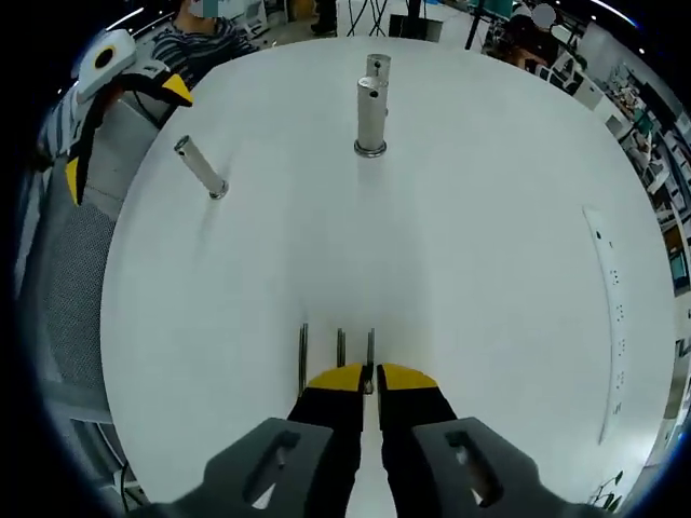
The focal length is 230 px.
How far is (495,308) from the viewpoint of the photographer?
0.129 metres

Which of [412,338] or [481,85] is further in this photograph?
[481,85]

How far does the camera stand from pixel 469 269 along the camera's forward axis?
0.137 meters

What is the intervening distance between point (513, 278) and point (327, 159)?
16.5 cm

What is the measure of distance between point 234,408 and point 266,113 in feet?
0.878

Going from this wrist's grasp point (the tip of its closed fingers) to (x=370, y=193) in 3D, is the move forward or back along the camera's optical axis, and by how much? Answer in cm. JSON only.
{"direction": "forward", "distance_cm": 2.9}

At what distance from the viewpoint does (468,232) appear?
0.145m

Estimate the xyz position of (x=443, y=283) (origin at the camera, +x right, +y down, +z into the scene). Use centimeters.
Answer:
(5.2, 1.2, 13.4)

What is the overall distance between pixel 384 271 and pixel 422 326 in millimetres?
40

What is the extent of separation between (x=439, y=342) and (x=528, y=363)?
0.242ft

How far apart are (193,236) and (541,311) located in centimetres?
27.1

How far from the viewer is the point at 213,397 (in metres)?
0.109

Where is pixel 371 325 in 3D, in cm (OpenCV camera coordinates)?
(0.7, 3.5, 12.7)

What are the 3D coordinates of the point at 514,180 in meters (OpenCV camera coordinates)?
(0.141, -0.075, 0.163)

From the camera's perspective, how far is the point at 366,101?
0.120 metres

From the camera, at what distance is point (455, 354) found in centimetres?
12.0

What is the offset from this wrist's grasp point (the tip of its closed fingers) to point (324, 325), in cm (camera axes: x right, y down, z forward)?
(-2.4, -2.7, 0.1)

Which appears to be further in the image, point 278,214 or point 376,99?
point 278,214

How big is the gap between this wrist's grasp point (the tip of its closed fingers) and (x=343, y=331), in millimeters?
27

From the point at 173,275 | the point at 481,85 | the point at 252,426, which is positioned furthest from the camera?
the point at 481,85

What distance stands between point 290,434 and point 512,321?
0.144 meters

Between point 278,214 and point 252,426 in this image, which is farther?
point 278,214

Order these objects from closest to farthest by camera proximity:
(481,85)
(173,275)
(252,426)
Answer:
(252,426)
(173,275)
(481,85)

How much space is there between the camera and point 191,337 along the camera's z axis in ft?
0.400

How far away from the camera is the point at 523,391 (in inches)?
4.29

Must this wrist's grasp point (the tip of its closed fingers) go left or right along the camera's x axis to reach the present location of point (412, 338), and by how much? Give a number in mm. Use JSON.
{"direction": "right", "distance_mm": 27}

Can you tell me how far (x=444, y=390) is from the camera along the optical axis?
114 mm
